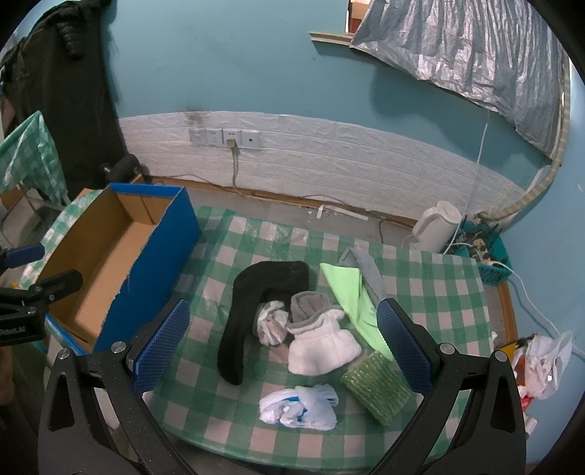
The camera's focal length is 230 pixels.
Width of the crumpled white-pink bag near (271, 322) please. 4.5 cm
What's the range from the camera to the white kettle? 69.8 cm
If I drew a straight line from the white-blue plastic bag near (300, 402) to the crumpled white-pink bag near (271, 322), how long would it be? 11.6 cm
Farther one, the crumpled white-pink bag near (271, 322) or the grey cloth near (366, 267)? The grey cloth
